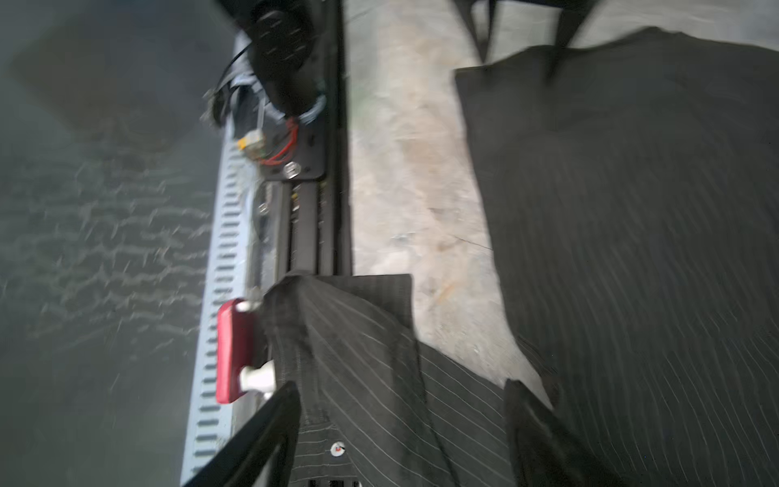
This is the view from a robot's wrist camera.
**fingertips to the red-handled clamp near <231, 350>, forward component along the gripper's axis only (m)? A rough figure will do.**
Roughly 0.10 meters.

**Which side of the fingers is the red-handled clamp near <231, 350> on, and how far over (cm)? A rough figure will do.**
Left: 13 centimeters.

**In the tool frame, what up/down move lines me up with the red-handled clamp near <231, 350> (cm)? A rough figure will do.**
Down: 8 centimeters.

